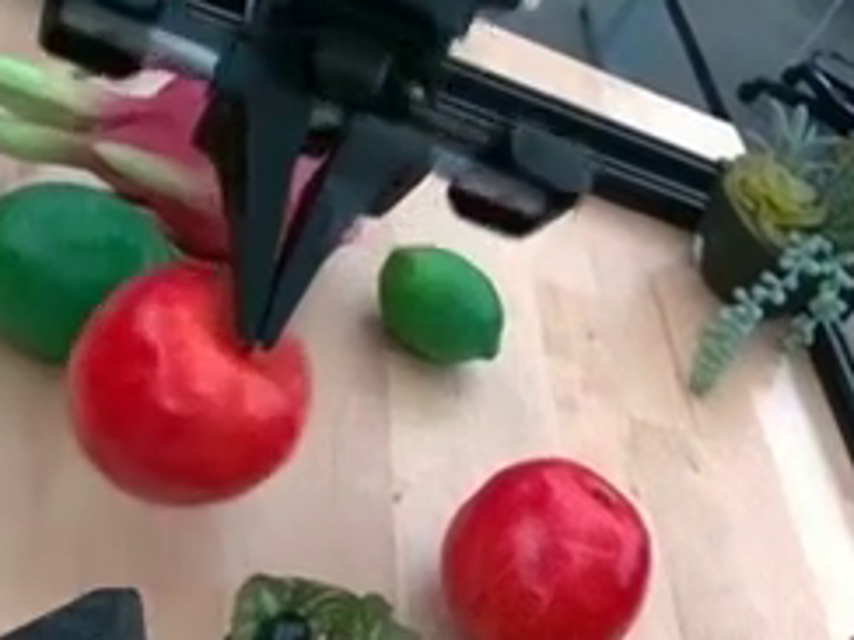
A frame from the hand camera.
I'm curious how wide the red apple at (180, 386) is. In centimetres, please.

Around 7.6 centimetres.

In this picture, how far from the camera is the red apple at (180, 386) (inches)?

Around 13.7 inches.

